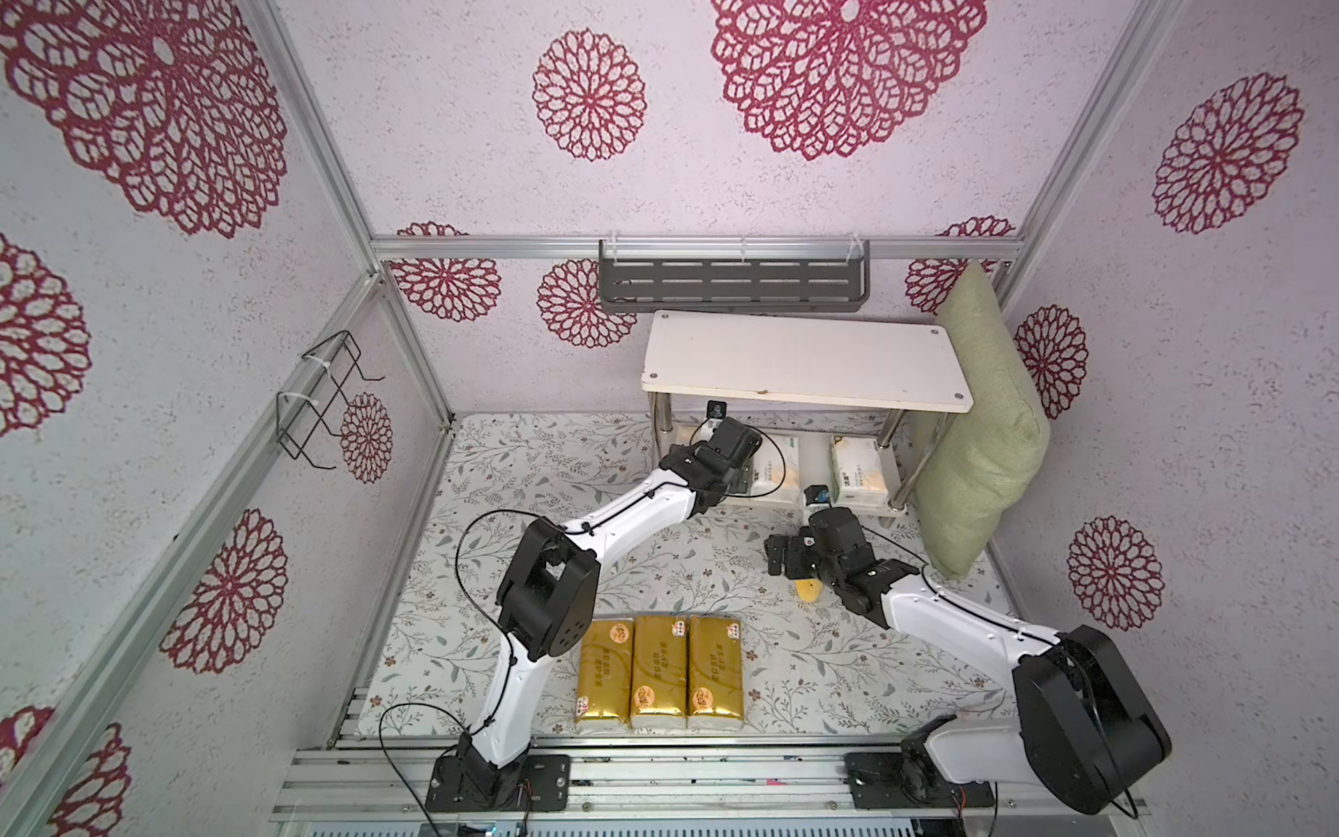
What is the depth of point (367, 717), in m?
0.821
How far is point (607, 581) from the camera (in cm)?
96.7
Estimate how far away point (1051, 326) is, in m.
0.920
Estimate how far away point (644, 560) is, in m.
0.994
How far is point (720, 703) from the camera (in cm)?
76.0
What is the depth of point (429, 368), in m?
1.164
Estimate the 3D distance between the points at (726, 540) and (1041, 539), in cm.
57.1
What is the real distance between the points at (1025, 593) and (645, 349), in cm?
85.4
